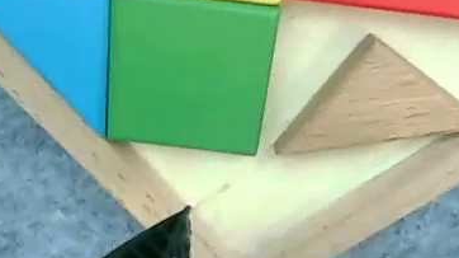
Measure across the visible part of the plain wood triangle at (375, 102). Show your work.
Actual size ≈ 2.5 cm
Endpoints: (367, 35), (381, 141)
Size in the image = √((381 - 367)² + (141 - 35)²) = 107 px
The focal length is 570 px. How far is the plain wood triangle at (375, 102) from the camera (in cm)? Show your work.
Depth = focal length · actual size / size in the image = 570 · 2.5 / 107 = 13.3 cm
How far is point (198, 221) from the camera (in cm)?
15.1
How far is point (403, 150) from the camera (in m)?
0.139
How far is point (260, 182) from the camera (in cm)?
14.6
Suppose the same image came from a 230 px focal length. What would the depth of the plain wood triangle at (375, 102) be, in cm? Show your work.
Depth = focal length · actual size / size in the image = 230 · 2.5 / 107 = 5.4 cm
